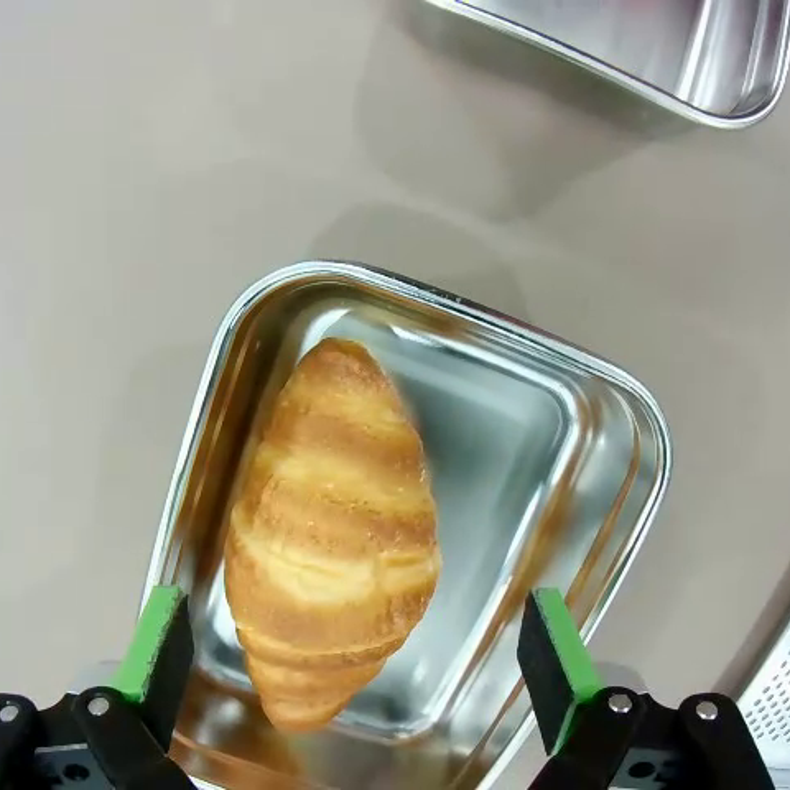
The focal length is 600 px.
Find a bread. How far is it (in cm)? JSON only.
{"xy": [333, 527], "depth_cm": 16.9}
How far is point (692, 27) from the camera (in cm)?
16.1
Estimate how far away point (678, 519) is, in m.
0.210
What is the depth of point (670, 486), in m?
0.207
